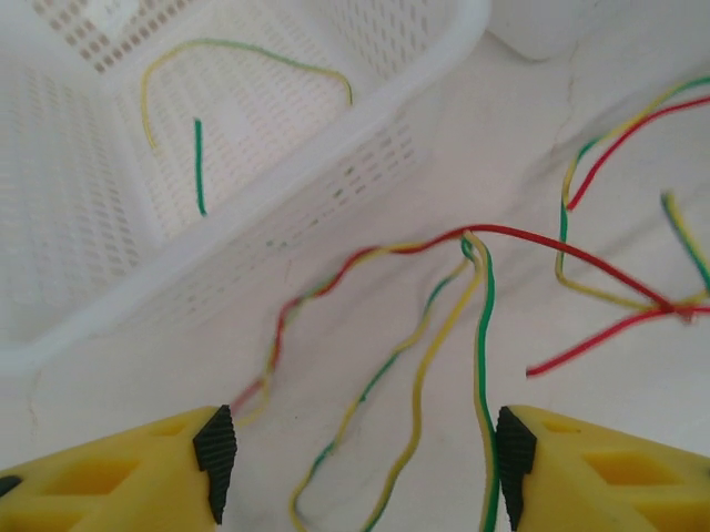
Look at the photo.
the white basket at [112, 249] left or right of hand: left
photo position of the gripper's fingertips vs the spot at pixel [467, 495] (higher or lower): higher
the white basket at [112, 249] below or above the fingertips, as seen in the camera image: above
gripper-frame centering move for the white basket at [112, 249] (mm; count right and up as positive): [-158, -39]
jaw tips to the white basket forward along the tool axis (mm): 183
